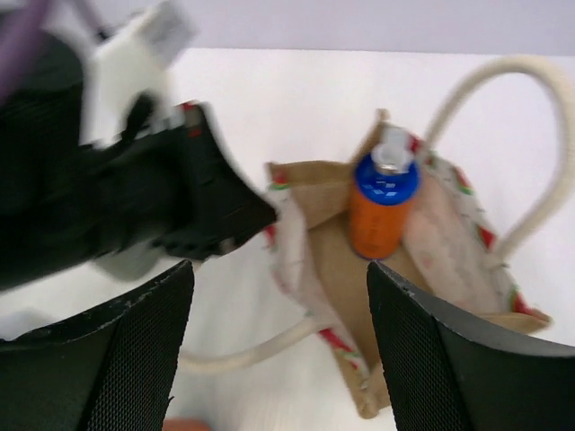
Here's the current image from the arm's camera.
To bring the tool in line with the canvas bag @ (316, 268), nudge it right.
